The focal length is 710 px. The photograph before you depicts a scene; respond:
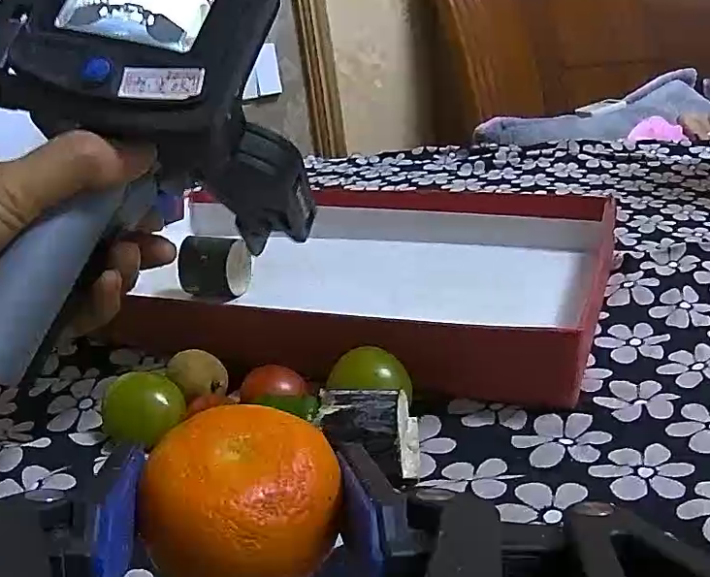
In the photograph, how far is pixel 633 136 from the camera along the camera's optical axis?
1.089 metres

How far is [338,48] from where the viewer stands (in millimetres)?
1324

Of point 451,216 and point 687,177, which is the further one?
point 687,177

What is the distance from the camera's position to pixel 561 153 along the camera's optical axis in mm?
682

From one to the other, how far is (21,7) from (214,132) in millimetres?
100

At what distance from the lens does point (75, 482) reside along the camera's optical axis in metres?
0.245

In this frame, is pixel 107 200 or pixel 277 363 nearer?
pixel 107 200

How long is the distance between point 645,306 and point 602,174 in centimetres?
31.2

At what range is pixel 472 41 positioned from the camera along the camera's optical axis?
1328mm

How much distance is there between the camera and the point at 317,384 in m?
0.317

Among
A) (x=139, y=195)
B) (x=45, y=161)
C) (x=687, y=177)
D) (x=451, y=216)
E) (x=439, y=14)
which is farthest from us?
(x=439, y=14)

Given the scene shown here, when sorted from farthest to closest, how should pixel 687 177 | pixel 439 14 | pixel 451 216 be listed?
pixel 439 14
pixel 687 177
pixel 451 216

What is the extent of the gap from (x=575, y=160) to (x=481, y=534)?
62.8 centimetres

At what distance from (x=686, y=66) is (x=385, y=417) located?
69.58 inches

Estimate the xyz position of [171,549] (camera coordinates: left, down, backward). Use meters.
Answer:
(0.030, 0.045, -0.116)

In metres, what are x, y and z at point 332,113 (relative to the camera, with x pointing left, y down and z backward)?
(0.037, -0.316, -1.294)

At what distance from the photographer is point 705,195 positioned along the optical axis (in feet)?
1.784

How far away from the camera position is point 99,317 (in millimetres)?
256

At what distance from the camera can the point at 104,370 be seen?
35.4cm

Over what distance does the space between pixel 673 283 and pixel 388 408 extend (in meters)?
0.212

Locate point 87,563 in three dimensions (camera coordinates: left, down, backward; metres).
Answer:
(0.033, 0.035, -0.083)

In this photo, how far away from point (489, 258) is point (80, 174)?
274mm

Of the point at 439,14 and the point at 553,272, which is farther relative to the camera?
the point at 439,14
